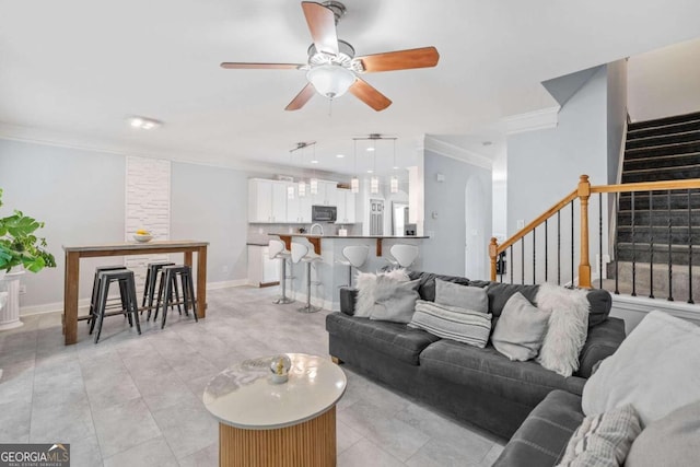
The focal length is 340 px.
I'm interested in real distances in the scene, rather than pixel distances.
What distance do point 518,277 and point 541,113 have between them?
2043 mm

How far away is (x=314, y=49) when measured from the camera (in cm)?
210

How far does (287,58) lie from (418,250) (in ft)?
10.1

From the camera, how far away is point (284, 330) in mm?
3902

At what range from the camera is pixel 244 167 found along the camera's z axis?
6.77m

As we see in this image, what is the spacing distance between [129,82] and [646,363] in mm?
4106

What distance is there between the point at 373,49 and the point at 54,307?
548cm

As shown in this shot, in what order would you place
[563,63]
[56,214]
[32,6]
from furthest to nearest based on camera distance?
[56,214] > [563,63] > [32,6]

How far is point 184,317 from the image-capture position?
4.42 meters

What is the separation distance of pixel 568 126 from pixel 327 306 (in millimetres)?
3780

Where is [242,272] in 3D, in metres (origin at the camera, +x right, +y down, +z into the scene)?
(-2.16, 0.79, 6.79)

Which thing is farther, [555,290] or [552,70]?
[552,70]

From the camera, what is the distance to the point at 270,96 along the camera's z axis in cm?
345

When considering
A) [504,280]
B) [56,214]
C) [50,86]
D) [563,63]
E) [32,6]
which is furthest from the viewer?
[504,280]

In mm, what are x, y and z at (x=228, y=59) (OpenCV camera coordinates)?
(-969, -1382, 2689)

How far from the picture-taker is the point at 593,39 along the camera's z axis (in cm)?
232

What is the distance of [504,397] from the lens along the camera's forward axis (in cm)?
186

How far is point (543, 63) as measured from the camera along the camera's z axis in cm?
269

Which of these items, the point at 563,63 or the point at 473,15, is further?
the point at 563,63

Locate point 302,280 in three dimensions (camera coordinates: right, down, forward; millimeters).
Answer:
(-764, 756, 5438)

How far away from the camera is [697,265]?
3070mm

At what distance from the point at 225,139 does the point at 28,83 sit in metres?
2.30

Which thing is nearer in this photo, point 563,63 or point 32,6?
point 32,6
